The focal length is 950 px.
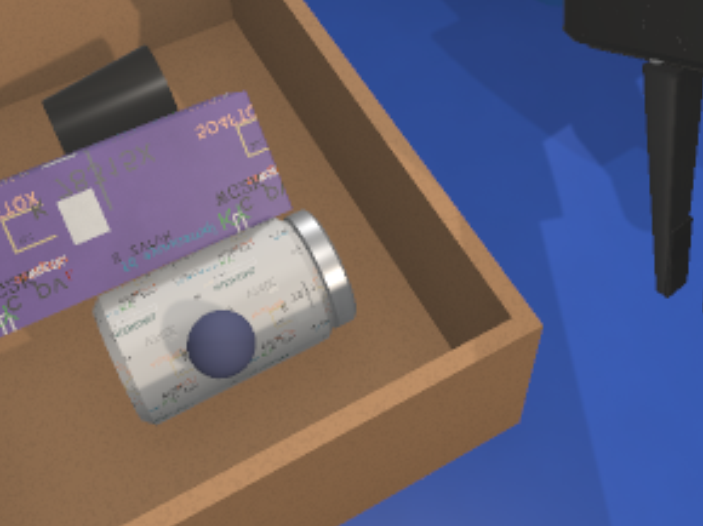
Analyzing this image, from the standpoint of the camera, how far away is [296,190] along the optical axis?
2.160 feet

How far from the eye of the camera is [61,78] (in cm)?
71.4

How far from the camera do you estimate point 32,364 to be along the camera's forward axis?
0.599m

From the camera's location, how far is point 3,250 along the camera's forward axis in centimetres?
52.4

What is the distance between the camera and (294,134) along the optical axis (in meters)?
0.684

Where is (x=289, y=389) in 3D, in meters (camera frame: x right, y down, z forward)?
(-0.036, 0.074, 0.582)

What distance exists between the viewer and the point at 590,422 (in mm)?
566

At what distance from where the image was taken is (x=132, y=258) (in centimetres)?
54.5

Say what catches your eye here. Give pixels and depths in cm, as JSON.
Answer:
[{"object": "box", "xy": [93, 219], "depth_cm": 53.6}, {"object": "jar", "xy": [233, 277], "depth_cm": 53.2}]

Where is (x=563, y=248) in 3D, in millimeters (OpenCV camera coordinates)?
(140, -10, 628)

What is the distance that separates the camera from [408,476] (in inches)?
21.20
